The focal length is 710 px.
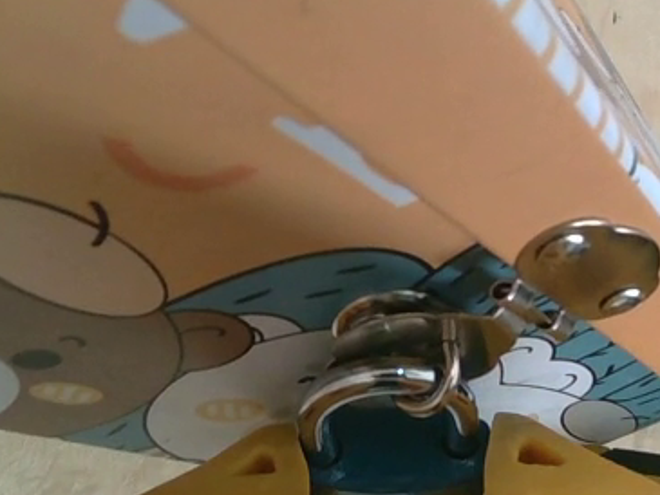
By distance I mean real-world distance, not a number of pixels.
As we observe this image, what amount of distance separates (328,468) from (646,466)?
0.074 metres

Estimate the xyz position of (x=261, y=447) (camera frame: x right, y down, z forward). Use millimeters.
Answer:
(-8, 24, 88)

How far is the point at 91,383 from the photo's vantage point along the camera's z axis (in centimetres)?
8.6

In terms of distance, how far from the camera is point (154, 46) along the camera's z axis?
0.049m

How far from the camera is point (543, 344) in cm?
9.2

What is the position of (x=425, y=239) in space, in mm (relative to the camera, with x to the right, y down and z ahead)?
(9, -1, 67)

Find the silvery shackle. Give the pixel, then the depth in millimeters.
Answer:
(378, 378), 76 millimeters

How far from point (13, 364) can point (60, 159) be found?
34mm

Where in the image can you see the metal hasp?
(586, 266)

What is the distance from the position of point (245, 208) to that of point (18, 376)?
39 millimetres

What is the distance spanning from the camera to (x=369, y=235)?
6.6 cm

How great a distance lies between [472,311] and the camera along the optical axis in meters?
0.080

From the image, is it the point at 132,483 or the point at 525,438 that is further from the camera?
the point at 132,483

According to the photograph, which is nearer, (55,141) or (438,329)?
(55,141)

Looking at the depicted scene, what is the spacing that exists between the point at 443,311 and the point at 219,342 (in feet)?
0.082

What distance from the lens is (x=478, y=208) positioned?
6.4 cm

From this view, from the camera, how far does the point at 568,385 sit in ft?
0.348

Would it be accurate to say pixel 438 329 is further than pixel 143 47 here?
Yes

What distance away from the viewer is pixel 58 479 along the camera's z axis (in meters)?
0.154
